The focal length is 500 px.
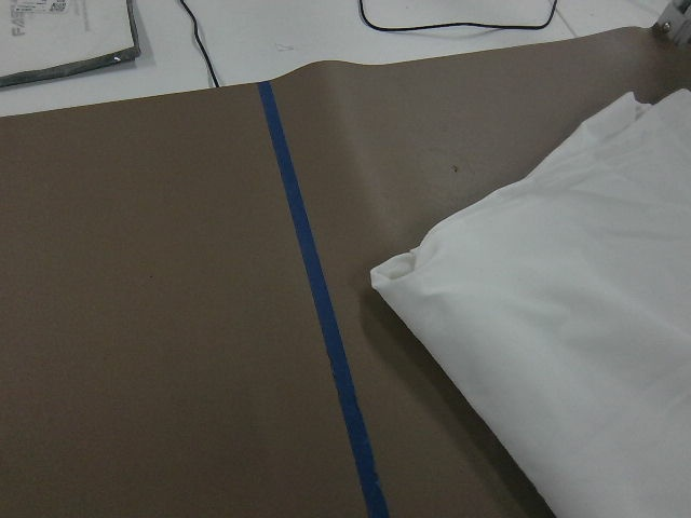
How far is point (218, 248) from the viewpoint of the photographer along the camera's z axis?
0.325 meters

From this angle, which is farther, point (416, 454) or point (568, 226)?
point (568, 226)

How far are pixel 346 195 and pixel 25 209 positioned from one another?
21.4 centimetres

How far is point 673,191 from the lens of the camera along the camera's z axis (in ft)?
1.217

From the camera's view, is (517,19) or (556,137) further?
(517,19)

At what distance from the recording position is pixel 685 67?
44.1 cm

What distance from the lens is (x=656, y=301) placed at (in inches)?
12.73

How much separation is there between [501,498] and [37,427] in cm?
24.8

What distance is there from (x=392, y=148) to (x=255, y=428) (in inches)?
8.68

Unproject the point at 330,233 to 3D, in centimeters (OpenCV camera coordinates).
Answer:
(-1.0, -1.9, 33.6)

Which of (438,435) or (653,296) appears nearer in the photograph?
(438,435)

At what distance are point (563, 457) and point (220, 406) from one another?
0.188 meters

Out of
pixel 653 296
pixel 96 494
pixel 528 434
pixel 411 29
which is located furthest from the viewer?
pixel 411 29

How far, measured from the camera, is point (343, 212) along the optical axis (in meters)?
0.345

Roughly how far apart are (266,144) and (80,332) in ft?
0.586

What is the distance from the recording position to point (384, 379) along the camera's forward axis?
11.40 inches

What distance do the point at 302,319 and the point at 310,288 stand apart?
2.2 centimetres

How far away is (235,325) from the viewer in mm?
300

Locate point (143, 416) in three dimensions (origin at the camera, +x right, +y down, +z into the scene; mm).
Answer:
(-110, 84, 272)

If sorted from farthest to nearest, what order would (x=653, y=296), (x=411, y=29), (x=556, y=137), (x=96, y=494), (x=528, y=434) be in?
1. (x=411, y=29)
2. (x=556, y=137)
3. (x=653, y=296)
4. (x=528, y=434)
5. (x=96, y=494)

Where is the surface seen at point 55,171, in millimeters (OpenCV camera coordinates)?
(-202, -63, 349)

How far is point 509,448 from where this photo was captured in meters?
0.274

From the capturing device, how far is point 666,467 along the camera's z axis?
27.1cm
